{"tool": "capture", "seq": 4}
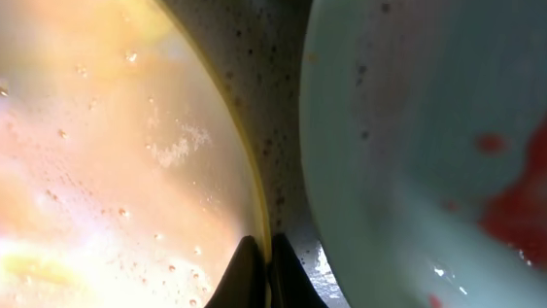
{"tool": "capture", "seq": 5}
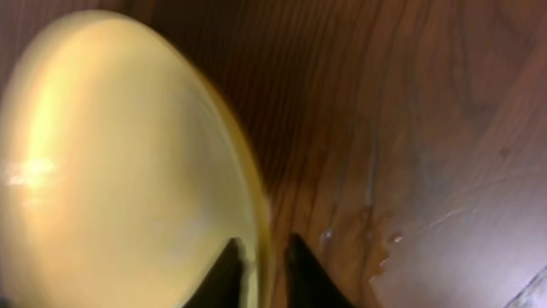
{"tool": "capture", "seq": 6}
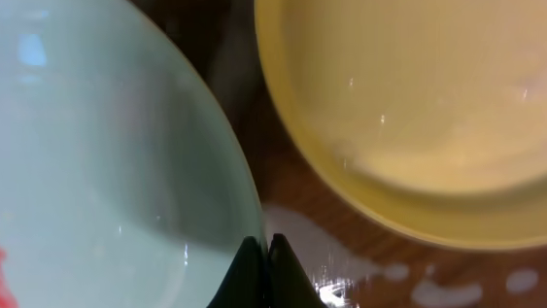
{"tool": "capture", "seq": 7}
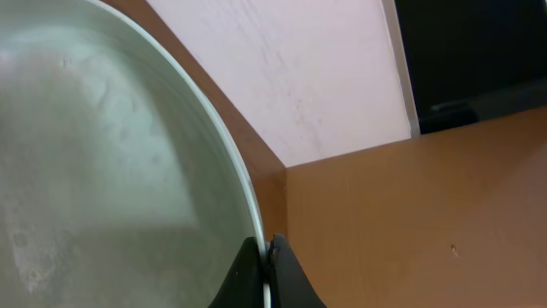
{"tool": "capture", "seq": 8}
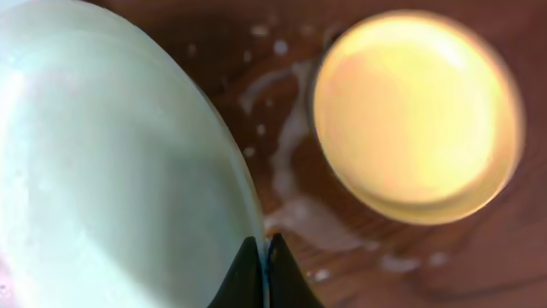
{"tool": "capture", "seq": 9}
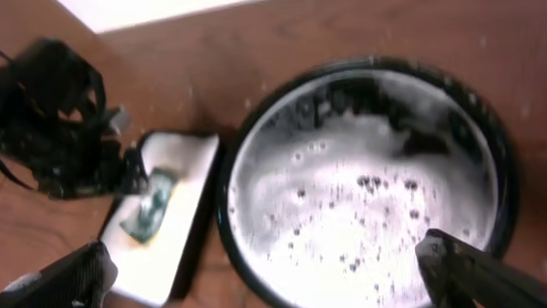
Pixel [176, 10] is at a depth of 76.6 cm.
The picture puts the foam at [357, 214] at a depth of 38.4 cm.
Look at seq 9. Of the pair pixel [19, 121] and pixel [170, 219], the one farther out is pixel [170, 219].
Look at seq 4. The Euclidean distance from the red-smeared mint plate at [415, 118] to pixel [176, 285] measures 9.6 cm.
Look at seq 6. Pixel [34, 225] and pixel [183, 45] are 10.4 cm apart.
